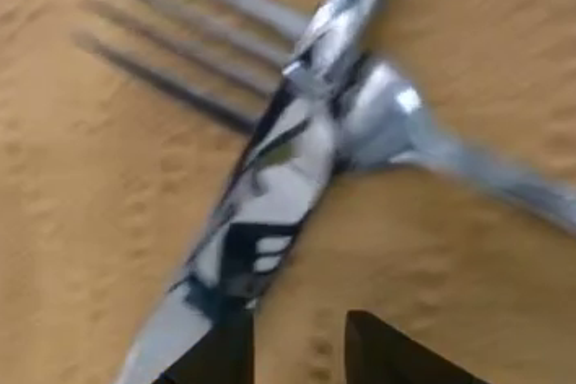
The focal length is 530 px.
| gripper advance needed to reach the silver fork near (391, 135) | 1.1 cm |
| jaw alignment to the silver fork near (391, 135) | right: 1.7 cm / up: 3.8 cm |
